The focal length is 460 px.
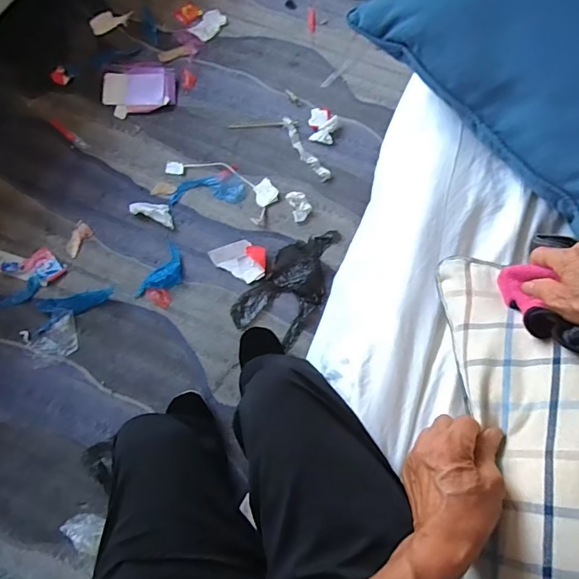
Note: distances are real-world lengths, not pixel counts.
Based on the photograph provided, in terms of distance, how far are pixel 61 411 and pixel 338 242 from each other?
70.3 centimetres

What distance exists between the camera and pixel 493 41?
525mm

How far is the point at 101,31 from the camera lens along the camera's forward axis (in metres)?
1.180

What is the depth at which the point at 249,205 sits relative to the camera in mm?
1107

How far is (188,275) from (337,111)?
1.938ft

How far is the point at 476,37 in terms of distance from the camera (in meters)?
0.535

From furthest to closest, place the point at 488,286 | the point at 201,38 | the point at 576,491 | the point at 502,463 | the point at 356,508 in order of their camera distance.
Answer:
the point at 201,38
the point at 488,286
the point at 356,508
the point at 502,463
the point at 576,491

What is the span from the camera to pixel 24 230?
3.381ft

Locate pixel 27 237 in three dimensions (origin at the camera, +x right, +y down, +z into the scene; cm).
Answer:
(-59.2, -11.8, 102.7)

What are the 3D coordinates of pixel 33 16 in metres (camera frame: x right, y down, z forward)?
(-0.654, -0.699, 1.164)

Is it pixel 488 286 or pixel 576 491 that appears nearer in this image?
pixel 576 491

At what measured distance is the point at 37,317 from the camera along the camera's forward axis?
965mm

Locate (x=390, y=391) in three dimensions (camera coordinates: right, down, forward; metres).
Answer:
(0.111, 0.112, 0.502)

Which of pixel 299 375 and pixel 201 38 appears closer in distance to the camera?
pixel 299 375

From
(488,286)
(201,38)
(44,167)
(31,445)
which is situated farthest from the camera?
(201,38)

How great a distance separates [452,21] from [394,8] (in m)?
0.086

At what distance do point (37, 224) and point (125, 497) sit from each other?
0.781m

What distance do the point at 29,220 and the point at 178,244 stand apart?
1.121 ft

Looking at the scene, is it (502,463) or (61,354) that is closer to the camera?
(502,463)

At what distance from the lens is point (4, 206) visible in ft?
3.410

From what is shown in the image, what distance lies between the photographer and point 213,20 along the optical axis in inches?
48.87

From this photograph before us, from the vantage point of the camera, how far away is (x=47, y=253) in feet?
3.325

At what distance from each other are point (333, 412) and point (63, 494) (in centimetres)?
65.0
